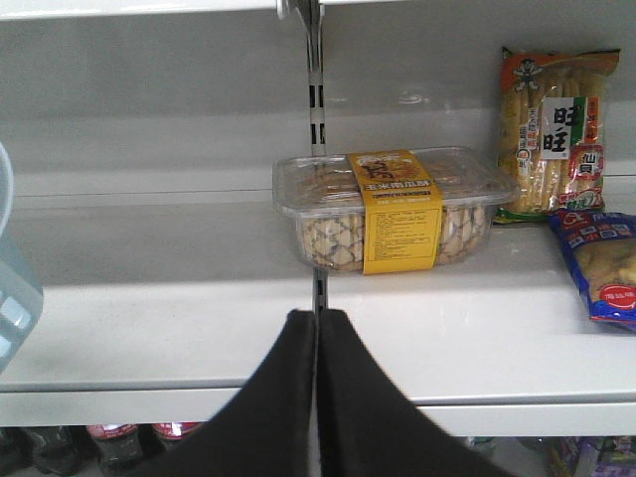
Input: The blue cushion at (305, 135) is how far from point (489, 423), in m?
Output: I can't find the blue cushion in this picture.
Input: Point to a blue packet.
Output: (601, 262)
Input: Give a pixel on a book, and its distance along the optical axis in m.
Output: I don't see a book.
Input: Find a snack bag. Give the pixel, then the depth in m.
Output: (552, 130), 0.573m
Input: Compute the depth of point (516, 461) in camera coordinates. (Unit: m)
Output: 0.651m.
